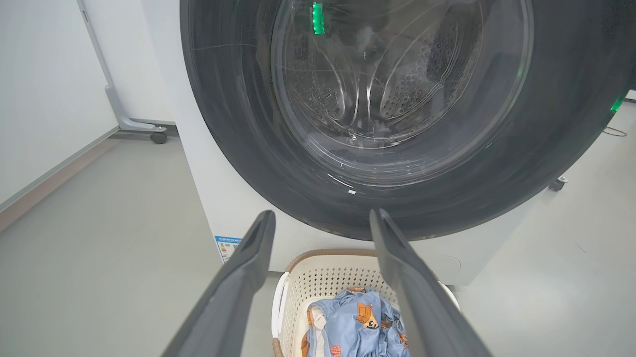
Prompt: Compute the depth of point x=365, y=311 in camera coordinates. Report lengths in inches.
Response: Looks like 17 inches.

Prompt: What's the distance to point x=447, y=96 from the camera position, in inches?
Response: Its depth is about 13 inches.

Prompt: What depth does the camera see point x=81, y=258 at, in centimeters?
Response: It's roughly 58 centimeters from the lens.

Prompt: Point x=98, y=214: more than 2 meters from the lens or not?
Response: no

